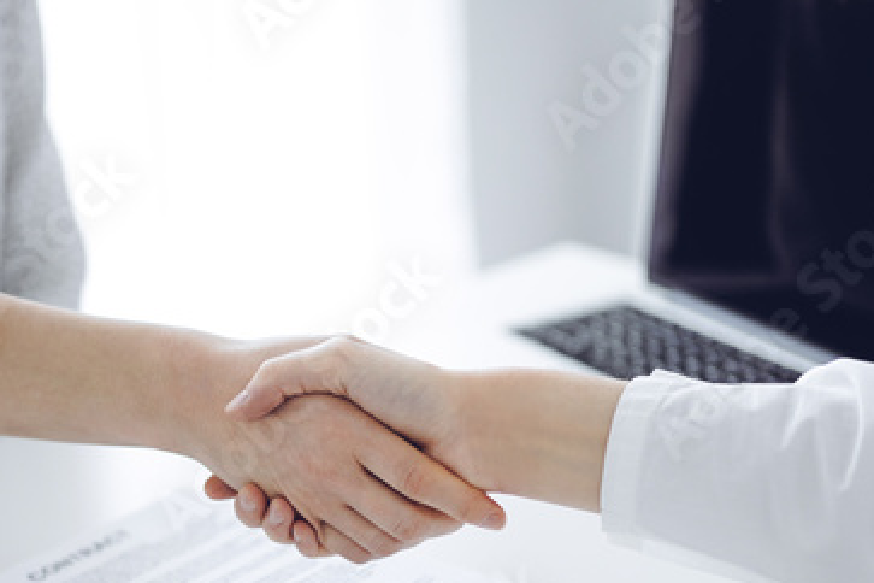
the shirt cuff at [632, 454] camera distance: 45.1 inches.
